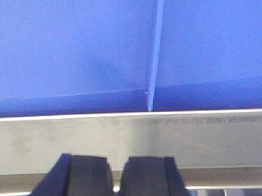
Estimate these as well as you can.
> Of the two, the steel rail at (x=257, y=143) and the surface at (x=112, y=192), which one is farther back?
the steel rail at (x=257, y=143)
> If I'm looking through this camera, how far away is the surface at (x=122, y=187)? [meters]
0.100m
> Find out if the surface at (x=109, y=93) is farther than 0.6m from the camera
no
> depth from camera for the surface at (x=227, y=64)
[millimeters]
266mm
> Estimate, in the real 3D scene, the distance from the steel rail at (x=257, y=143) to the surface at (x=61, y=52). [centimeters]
15.5cm
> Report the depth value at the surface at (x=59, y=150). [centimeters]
29.4cm
